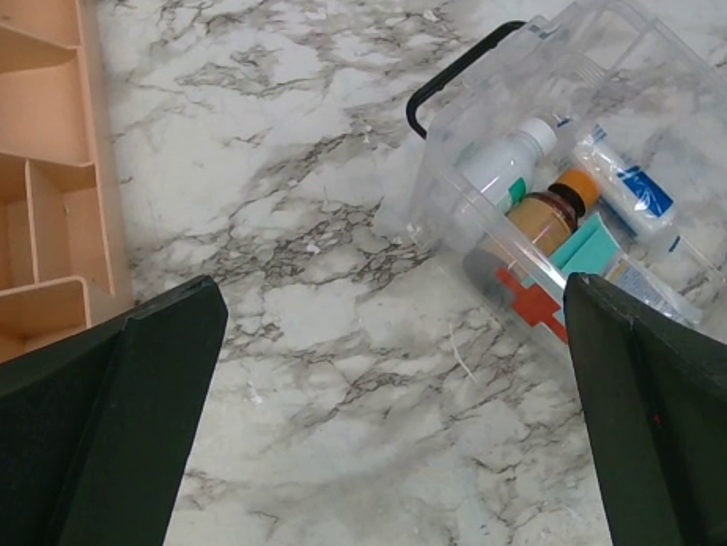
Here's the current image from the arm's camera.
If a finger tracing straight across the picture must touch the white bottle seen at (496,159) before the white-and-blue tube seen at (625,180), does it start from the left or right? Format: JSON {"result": "left"}
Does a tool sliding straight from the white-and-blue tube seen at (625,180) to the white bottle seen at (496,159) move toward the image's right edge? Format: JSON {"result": "no"}
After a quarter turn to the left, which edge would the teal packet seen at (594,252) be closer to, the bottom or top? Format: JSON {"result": "top"}
